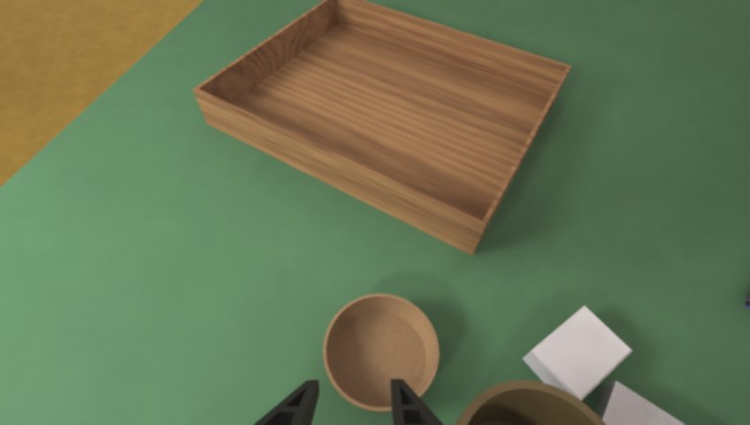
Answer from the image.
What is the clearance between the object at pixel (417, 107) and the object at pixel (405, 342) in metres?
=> 0.058
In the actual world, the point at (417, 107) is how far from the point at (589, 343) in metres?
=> 0.220
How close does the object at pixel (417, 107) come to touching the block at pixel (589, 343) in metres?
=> 0.063
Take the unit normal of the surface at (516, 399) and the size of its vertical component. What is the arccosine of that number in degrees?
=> 86
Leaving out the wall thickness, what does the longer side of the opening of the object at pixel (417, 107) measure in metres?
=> 0.231
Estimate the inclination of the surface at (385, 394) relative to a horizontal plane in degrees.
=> 0
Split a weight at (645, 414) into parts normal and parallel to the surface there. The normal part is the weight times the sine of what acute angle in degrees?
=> 90
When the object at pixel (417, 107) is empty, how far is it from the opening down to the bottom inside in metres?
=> 0.031
